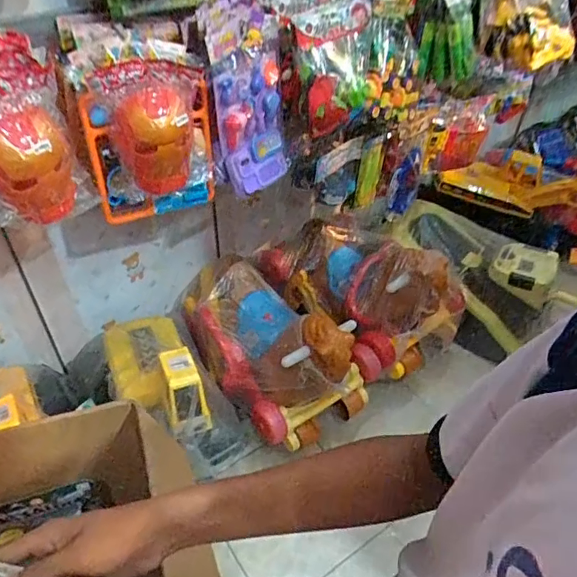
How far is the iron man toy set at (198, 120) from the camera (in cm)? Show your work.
Edge pixels: (178, 65), (212, 201)
Actual size ≈ 29.5 cm
Size in pixels = √((212 - 178)² + (201 - 65)²) = 140 px
Focal length ≈ 480 px
Depth = focal length · actual size / size in pixels = 480 · 29.5 / 140 = 101.1 cm
